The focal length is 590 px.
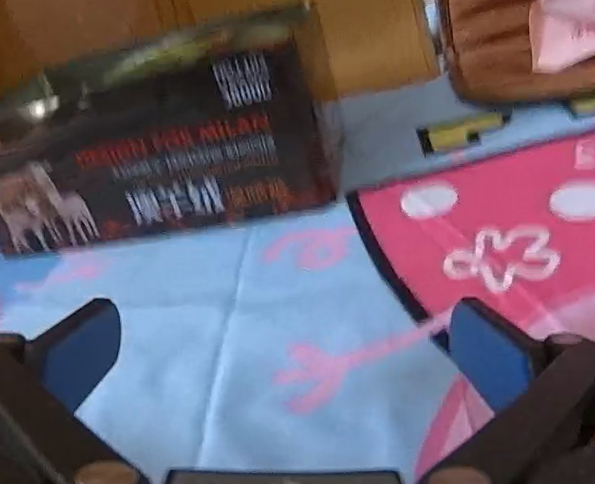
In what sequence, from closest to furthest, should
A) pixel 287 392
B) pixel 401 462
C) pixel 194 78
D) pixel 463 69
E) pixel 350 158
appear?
pixel 401 462, pixel 287 392, pixel 194 78, pixel 350 158, pixel 463 69

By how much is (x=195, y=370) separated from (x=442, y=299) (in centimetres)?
9.0

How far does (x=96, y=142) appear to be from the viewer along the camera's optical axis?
27.0 cm

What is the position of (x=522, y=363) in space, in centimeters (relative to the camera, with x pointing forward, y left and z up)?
(9.6, -3.9, -2.2)

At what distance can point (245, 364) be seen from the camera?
203 millimetres

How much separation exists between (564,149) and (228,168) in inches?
6.41

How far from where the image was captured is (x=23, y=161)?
28.1 cm

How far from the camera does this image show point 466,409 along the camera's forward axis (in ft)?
0.535

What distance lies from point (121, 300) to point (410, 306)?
4.97 inches

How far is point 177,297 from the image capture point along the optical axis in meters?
0.248

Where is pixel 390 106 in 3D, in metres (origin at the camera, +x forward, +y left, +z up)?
(0.381, -0.062, 0.089)

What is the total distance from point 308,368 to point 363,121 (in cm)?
21.4

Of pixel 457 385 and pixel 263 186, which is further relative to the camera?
pixel 263 186

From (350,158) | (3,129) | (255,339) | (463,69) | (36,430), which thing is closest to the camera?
(36,430)

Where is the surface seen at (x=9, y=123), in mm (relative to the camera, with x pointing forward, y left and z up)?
(271, 146, 57)

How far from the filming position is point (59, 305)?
262 millimetres

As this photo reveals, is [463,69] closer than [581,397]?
No

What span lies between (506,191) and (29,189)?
9.31 inches

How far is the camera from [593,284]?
0.187 metres

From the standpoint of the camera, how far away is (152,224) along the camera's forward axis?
29.1 cm

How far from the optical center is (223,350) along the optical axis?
21.2 centimetres

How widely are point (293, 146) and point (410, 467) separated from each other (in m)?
0.156

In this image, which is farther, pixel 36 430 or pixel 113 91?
pixel 113 91
